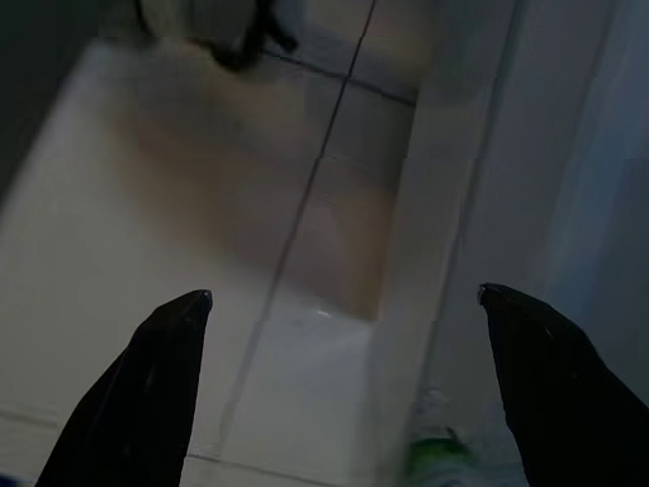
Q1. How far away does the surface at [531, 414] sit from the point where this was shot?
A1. Somewhere near 9.5cm.

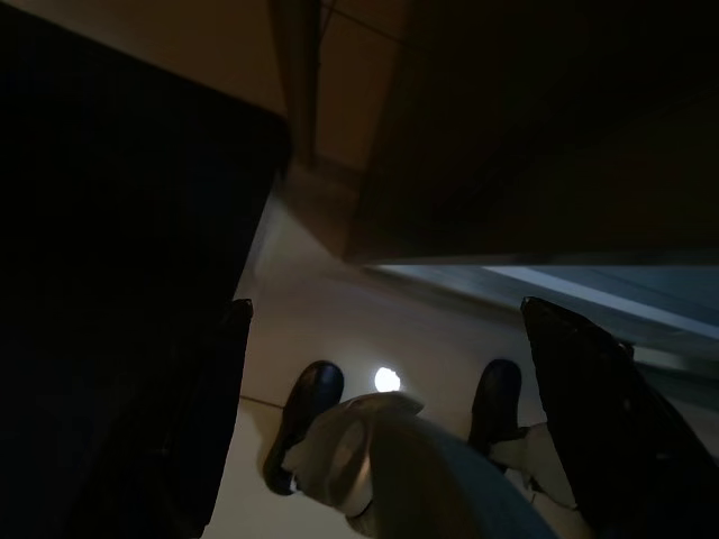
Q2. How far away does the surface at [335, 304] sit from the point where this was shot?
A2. Somewhere near 67.9cm.

